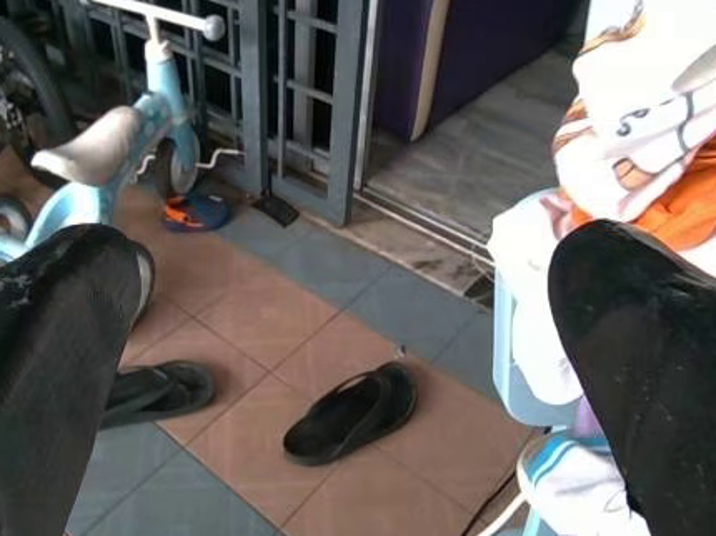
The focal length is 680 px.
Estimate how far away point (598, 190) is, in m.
0.318
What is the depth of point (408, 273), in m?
1.245
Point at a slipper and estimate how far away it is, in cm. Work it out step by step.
Pixel: (350, 411)
Opposite edges: (284, 450), (417, 381)
Span in the image = sqrt((417 - 284)**2 + (450 - 381)**2) = 150 px
Real span ~ 23.1 cm
Depth = focal length * real span / span in the image = 680 * 23.1 / 150 = 104.7 cm
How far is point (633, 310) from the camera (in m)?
0.081
